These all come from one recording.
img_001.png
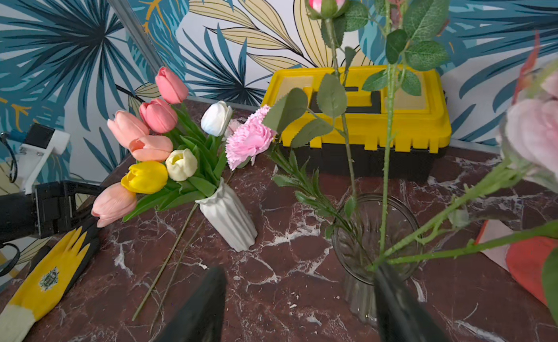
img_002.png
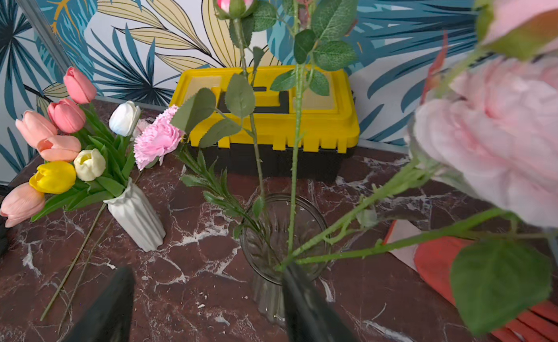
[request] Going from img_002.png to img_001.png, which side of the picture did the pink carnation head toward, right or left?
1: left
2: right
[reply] 2
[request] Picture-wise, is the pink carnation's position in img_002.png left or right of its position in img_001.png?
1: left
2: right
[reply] 1
